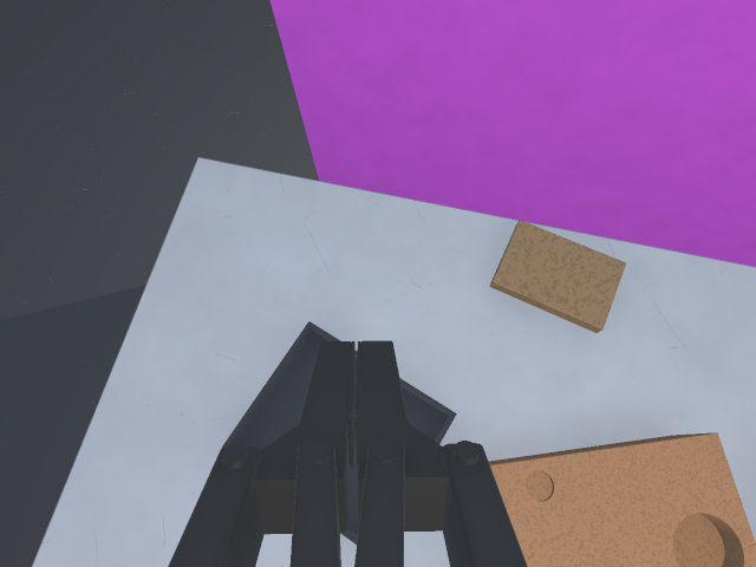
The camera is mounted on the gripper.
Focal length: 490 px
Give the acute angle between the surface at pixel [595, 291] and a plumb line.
Around 90 deg
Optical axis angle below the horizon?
Around 71 deg
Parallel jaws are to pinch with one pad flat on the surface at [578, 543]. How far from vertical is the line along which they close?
Around 0 deg
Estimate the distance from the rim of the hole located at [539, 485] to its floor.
Around 0.4 centimetres
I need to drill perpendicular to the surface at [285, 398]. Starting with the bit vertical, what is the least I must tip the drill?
Around 0 deg
